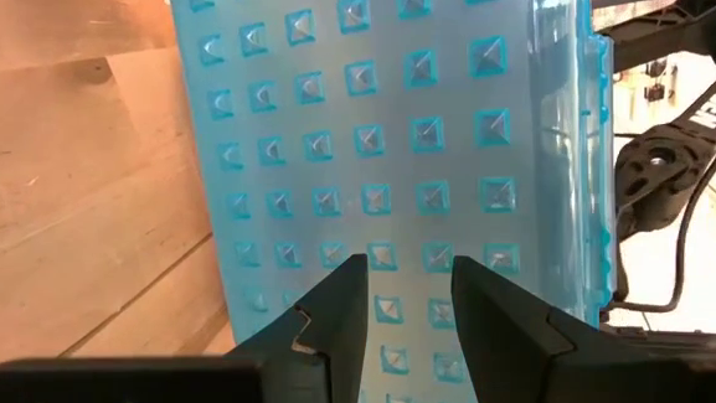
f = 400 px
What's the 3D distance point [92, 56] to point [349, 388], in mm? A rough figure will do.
It's about 145 millimetres.

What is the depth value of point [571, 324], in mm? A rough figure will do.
Around 66 millimetres.

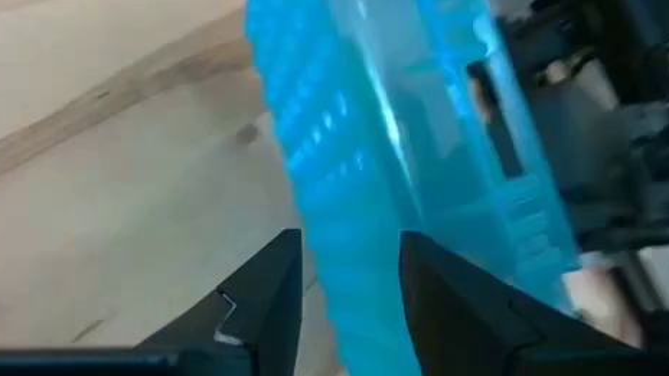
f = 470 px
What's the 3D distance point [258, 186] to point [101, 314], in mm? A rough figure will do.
It's about 93 millimetres.

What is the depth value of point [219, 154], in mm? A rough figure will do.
Around 222 millimetres.

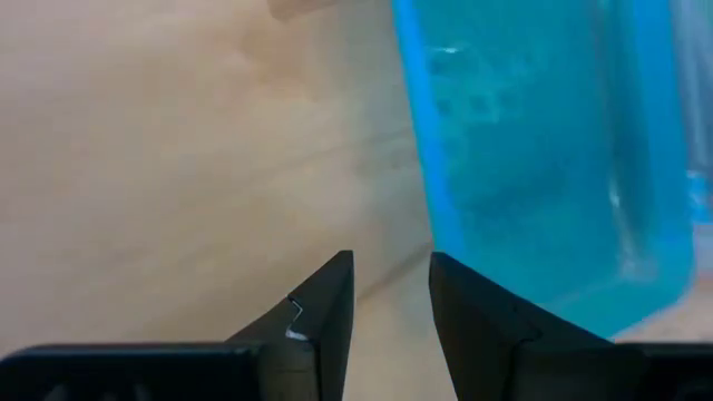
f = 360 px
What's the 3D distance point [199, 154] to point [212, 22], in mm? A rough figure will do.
It's about 46 millimetres.

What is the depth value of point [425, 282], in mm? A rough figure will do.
Around 155 millimetres.

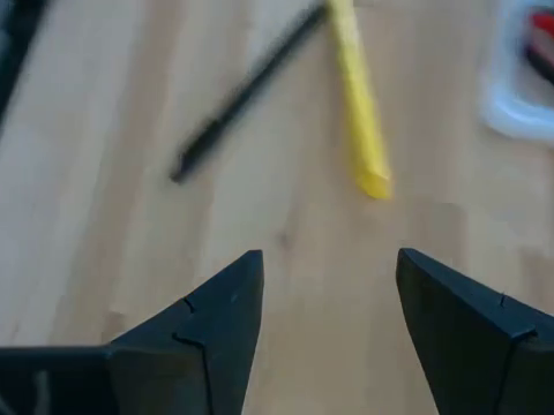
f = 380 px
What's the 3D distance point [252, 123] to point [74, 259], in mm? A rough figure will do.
It's about 121 millimetres.

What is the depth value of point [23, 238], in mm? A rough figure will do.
Around 216 millimetres.

